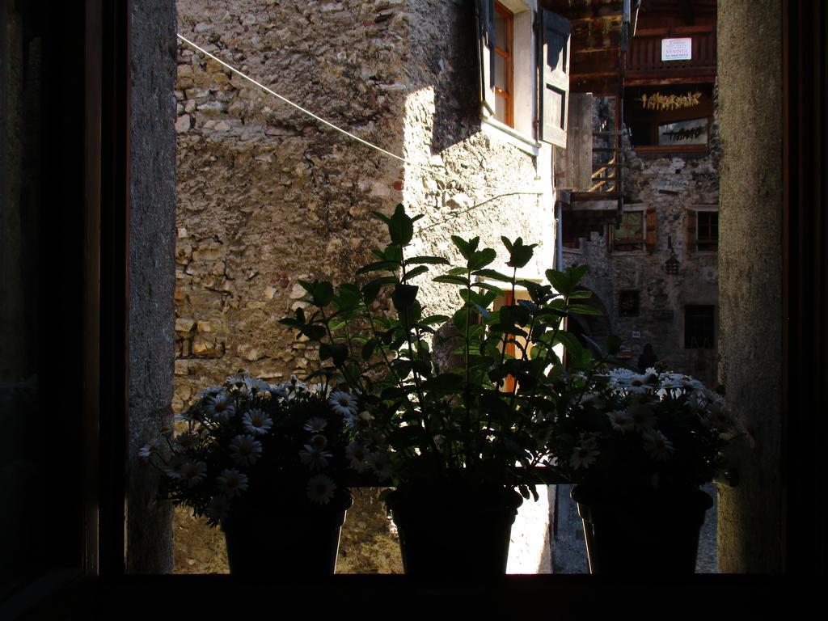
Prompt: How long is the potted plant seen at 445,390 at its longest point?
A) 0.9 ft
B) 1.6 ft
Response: B

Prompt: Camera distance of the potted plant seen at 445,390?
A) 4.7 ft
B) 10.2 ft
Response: A

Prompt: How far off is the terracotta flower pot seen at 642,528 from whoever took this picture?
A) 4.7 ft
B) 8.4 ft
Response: A

